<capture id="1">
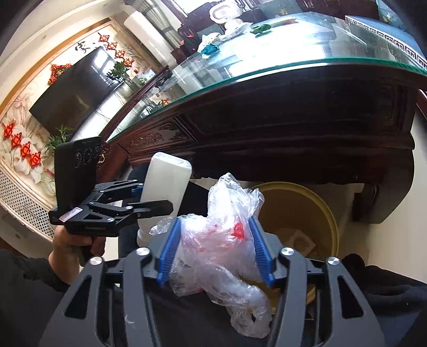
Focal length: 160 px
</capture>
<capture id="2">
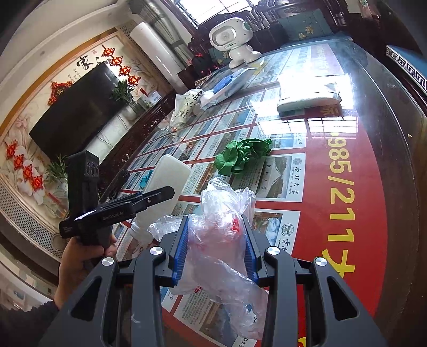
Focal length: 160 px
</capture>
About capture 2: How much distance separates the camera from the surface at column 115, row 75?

69.0 in

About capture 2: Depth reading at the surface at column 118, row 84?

68.4 in

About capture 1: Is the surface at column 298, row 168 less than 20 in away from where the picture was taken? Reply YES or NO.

YES

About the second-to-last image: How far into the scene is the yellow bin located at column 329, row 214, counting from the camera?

10.0 in

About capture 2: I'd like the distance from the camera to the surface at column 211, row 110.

19.0 in

